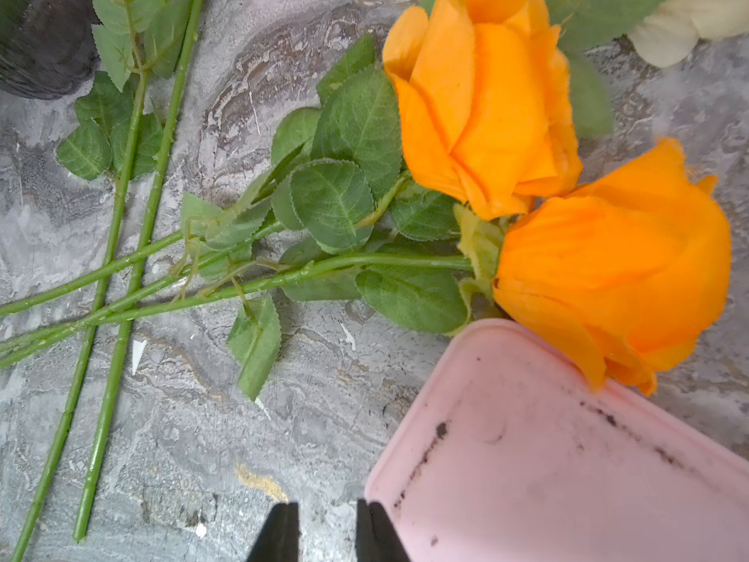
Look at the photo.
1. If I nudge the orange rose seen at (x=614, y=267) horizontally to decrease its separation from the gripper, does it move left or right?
left
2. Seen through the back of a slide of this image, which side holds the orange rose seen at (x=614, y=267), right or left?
left
